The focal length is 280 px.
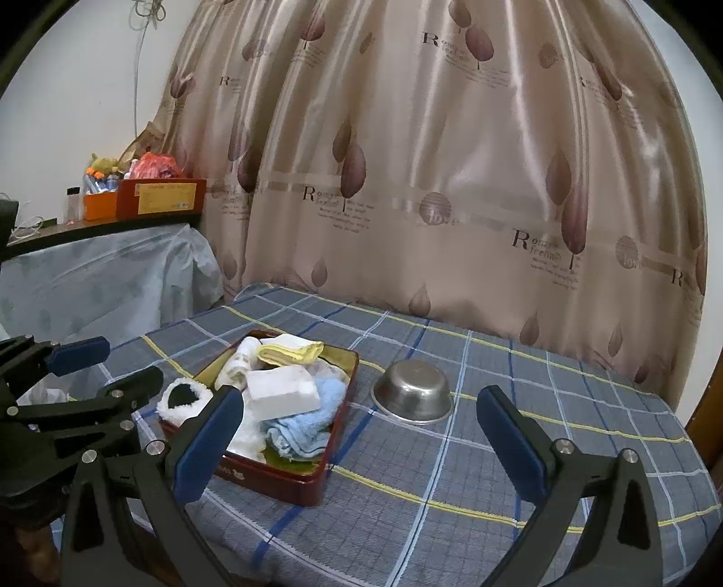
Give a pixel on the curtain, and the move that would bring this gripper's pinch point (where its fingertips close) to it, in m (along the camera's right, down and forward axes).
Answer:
(452, 181), offset (0.206, -0.316, 0.423)

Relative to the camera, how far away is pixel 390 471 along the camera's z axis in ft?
0.845

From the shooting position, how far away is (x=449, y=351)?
0.552 meters

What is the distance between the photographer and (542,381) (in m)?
0.458

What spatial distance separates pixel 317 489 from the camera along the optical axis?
7.97 inches

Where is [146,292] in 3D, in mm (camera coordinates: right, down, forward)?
(-699, -46, 719)

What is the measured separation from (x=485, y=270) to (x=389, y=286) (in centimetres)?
23.6

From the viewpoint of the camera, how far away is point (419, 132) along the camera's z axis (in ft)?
1.775

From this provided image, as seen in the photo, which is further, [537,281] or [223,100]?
[223,100]

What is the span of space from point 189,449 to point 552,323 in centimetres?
69.5

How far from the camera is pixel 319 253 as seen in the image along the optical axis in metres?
0.746

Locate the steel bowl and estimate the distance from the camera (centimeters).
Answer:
(414,398), 35.0 centimeters

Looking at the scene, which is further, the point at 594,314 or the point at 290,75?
the point at 290,75

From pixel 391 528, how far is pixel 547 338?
572 millimetres

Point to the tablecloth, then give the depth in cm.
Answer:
(452, 510), 20.8 cm

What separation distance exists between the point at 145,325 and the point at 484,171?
1049 millimetres

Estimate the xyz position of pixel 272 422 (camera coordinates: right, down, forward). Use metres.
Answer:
(-0.087, 0.116, 0.253)

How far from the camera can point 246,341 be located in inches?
14.08

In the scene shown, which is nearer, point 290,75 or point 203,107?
point 290,75

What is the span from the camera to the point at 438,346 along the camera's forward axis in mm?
564
